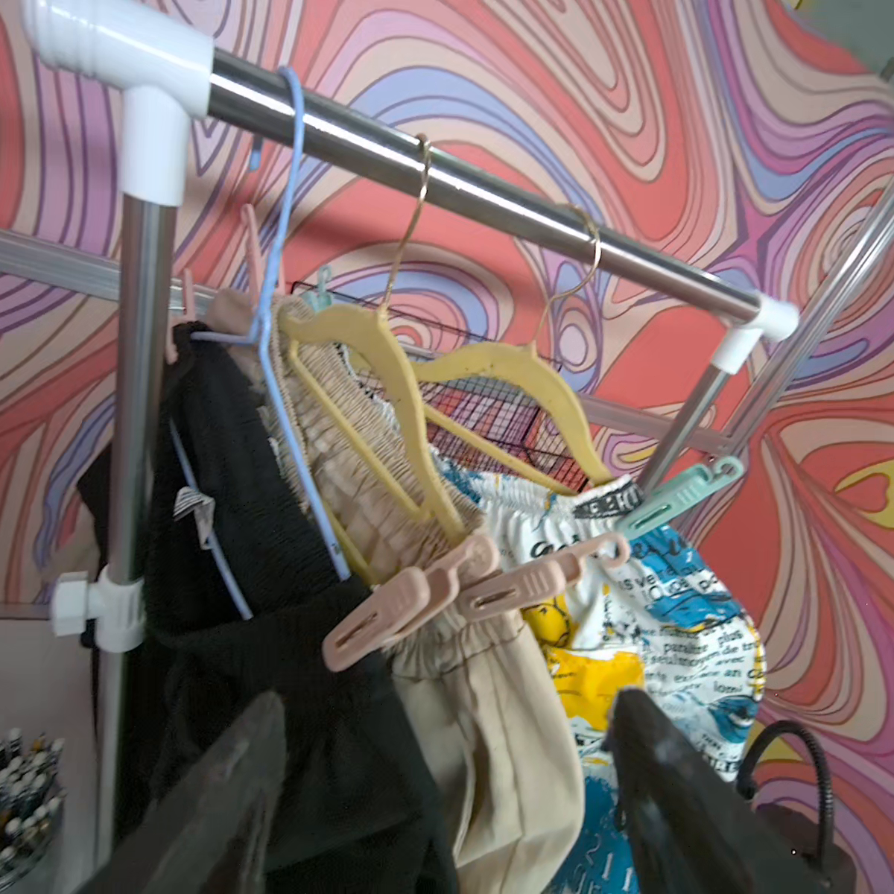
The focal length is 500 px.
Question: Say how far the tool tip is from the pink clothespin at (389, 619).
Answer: 3.2 in

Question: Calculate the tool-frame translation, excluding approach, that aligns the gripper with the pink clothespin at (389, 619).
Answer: left 0.8 in, down 1.6 in

